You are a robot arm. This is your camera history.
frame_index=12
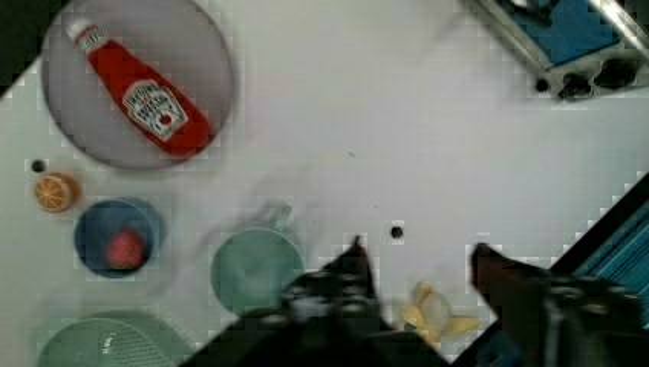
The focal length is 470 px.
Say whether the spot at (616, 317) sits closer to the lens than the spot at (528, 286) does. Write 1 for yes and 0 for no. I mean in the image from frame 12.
1
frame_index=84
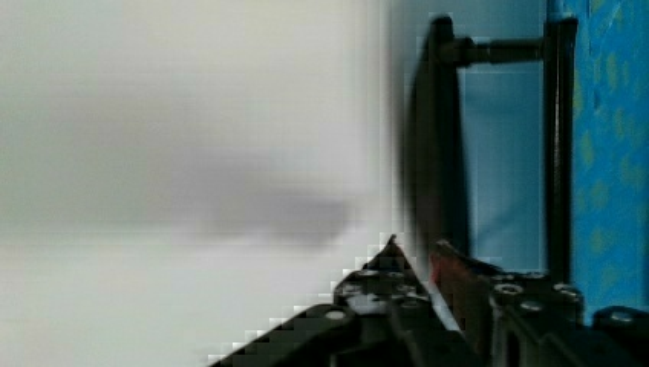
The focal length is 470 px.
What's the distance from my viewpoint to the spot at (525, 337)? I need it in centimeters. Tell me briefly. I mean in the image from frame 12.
About 13.5 cm.
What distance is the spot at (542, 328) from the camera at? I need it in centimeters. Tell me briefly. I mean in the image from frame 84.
About 10.8 cm.
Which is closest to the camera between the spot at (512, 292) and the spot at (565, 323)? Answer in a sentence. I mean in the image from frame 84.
The spot at (565, 323) is nearer.
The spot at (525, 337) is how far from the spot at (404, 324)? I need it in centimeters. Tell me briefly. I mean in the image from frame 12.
Roughly 47.9 cm.
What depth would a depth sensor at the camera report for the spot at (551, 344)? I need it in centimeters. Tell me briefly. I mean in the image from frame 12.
Looks like 12.3 cm.
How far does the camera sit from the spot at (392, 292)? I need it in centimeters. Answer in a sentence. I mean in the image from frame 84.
I'd say 12.1 cm.
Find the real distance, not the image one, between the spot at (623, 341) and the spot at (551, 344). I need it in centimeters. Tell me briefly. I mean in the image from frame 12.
Just about 3.3 cm.
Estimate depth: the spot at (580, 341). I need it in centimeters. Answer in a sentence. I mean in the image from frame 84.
That's 9.3 cm.
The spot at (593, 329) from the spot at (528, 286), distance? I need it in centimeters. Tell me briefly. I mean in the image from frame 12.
About 3.1 cm, straight-line.
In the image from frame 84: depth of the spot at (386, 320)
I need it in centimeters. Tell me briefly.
10.7 cm, roughly.
